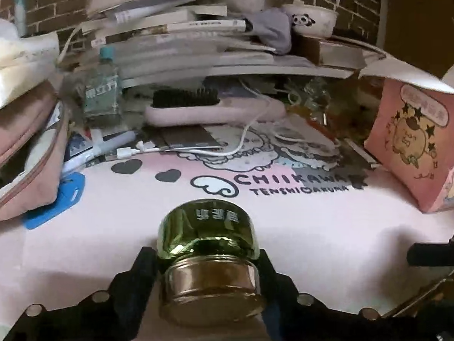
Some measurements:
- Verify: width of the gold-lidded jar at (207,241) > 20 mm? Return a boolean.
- true
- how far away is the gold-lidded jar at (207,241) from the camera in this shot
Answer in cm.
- ~9.3 cm
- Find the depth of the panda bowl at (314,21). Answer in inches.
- ~11.2 in
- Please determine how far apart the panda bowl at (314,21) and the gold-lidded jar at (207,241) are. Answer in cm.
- ~42.4 cm
